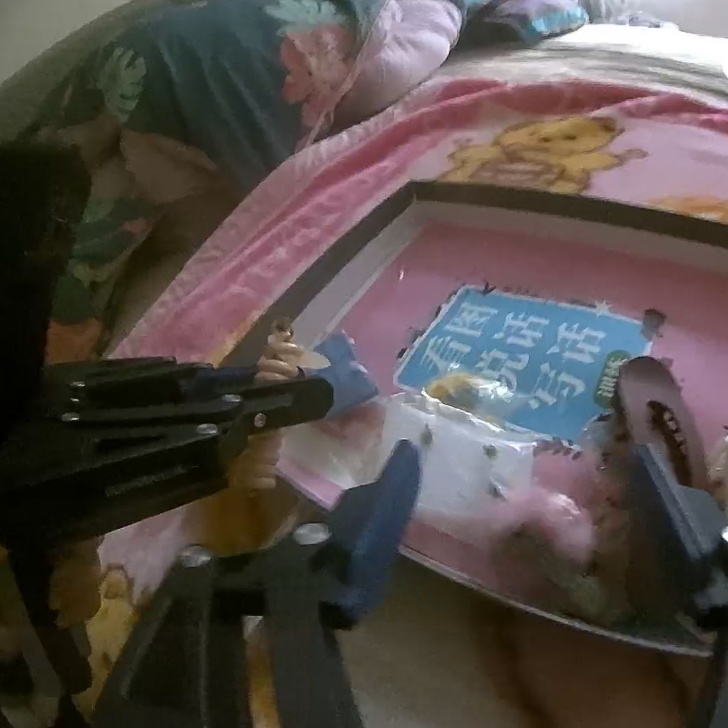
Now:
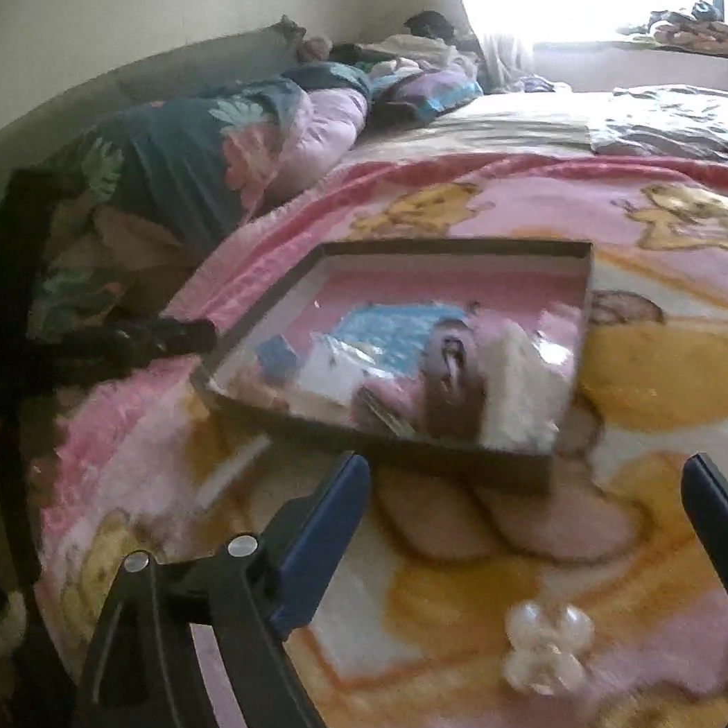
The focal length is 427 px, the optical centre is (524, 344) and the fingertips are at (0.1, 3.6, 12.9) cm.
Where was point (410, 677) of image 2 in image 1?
out of view
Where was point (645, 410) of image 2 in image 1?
out of view
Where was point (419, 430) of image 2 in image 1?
[607, 583]
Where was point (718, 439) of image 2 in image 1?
out of view
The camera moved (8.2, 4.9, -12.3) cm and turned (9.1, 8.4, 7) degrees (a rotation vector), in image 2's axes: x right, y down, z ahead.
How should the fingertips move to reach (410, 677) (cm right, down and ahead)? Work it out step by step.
Match in image 1: out of view, so can't triangulate
Estimated depth ≈ 14.3 cm
Right of the camera ≈ -5.2 cm
Down from the camera ≈ 14.9 cm
Offset = (right, down, depth) − fingertips = (-5.2, 14.9, 14.3) − (0.1, 3.6, 12.9) = (-5.3, 11.3, 1.4) cm
Between the fingers? no
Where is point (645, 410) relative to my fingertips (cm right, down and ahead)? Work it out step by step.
Match in image 1: out of view, so can't triangulate
Estimated depth ≈ 26.3 cm
Right of the camera ≈ 7.7 cm
Down from the camera ≈ 4.2 cm
Offset = (right, down, depth) − fingertips = (7.7, 4.2, 26.3) − (0.1, 3.6, 12.9) = (7.6, 0.6, 13.4) cm
Between the fingers? no
